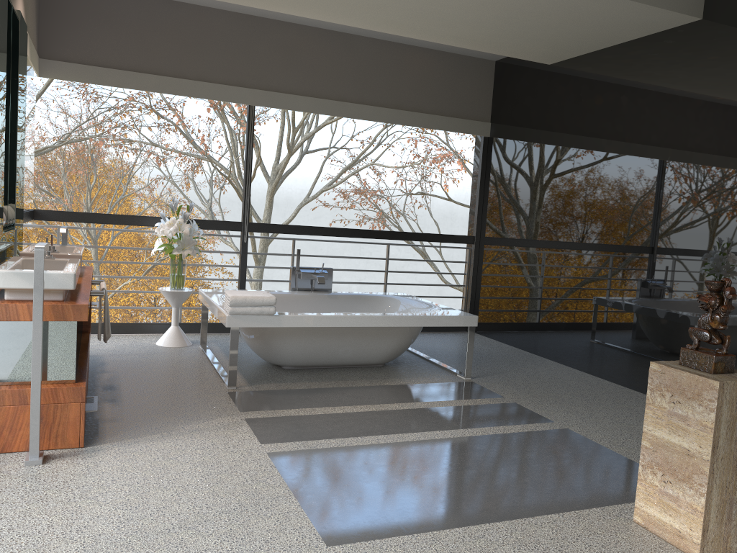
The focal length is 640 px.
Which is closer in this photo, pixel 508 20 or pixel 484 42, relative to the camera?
pixel 508 20

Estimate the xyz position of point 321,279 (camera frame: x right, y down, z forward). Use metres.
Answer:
(-0.42, 0.08, 5.66)

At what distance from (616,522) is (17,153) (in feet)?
12.8

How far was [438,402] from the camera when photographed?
14.2ft

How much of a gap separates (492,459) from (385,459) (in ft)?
1.88

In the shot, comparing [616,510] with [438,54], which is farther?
[438,54]

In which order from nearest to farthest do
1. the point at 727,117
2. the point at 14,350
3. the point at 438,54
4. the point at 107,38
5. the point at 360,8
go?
1. the point at 14,350
2. the point at 727,117
3. the point at 360,8
4. the point at 107,38
5. the point at 438,54

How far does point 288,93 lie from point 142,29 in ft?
4.57

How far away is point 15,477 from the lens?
2743 millimetres

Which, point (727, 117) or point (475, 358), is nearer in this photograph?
point (727, 117)

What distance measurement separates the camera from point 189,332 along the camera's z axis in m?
6.03

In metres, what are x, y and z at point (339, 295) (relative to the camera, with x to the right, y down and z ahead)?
(-0.26, 0.23, 5.77)

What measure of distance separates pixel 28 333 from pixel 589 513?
106 inches

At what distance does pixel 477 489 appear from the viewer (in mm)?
2947

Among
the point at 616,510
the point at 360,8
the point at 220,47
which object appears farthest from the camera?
the point at 220,47

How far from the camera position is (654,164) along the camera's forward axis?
491 centimetres

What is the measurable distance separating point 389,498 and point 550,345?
3579mm

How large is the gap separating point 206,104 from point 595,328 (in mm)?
5102

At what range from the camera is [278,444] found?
10.9 ft

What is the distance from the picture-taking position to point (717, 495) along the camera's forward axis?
7.97 ft

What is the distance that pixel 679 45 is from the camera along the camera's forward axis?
15.5 ft

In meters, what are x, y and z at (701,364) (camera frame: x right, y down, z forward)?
(1.33, 0.38, 2.54)

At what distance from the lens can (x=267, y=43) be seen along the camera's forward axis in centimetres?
600
